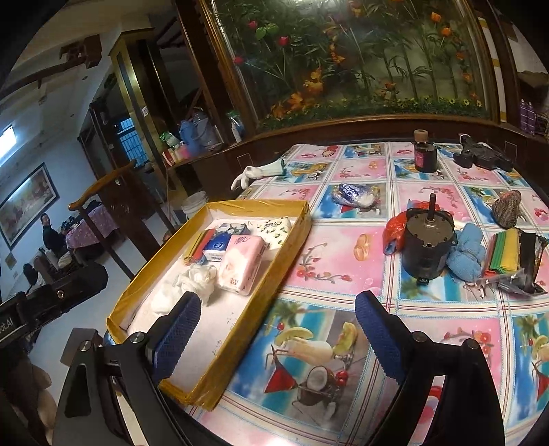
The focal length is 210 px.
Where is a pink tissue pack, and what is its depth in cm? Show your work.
Pixel: (242, 262)
Opposite edges: (230, 291), (250, 236)
Size in pixels = √((250 − 230)² + (291 − 236)²) = 59 px
Actual size ≈ 7.6 cm
Depth = focal length × actual size ÷ size in pixels = 210 × 7.6 ÷ 59 = 27.1 cm
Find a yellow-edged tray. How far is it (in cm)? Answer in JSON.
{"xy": [302, 219], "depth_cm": 31.0}
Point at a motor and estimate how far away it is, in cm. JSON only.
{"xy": [427, 247], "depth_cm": 17.2}
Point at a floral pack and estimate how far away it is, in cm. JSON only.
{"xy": [274, 231], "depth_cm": 31.5}
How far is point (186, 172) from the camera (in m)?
2.06
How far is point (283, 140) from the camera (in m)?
1.42
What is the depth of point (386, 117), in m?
1.01
